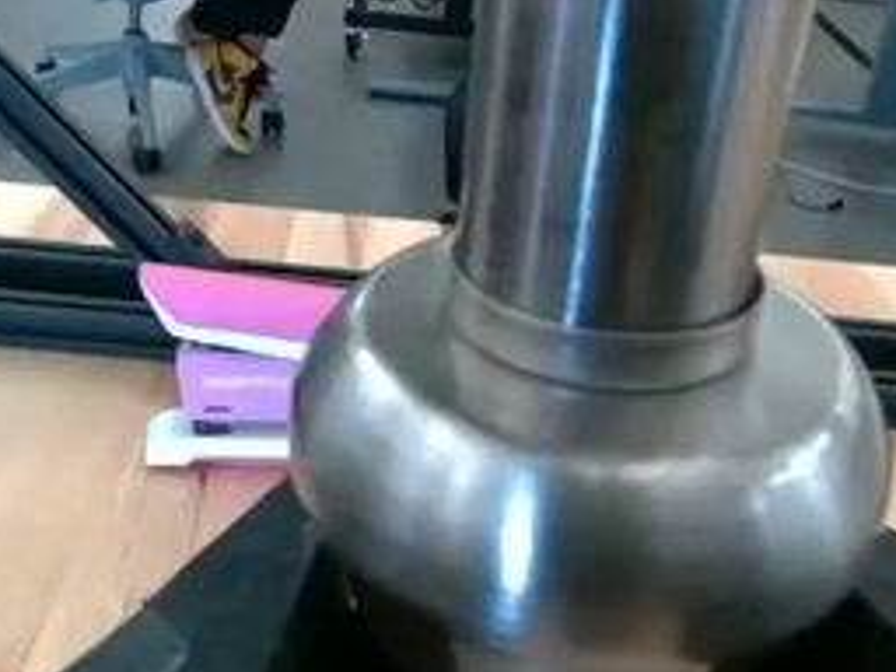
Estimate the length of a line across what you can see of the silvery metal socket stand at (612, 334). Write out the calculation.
Physical size ≈ 3.7 cm
Edges: (320, 334), (834, 334)
Apparent size = 834 - 320 = 514 px
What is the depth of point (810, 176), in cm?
268.8
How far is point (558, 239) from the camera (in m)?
0.067
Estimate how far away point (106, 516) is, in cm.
42.7
